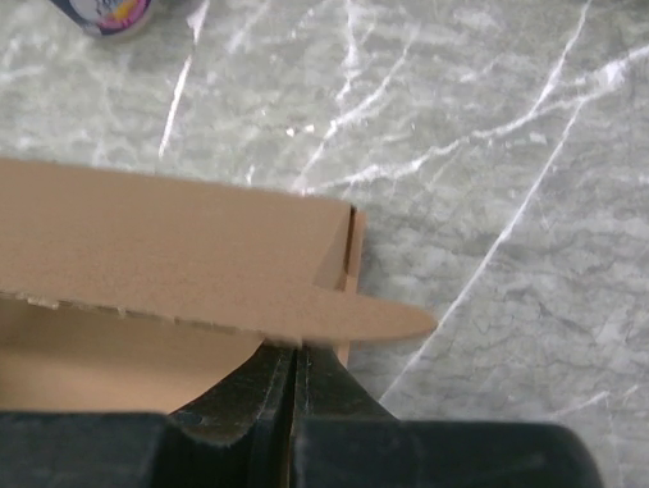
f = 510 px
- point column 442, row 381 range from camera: 24.8 centimeters
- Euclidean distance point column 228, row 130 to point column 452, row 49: 13.2 centimeters
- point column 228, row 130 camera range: 28.2 centimeters
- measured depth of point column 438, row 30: 28.6 centimeters
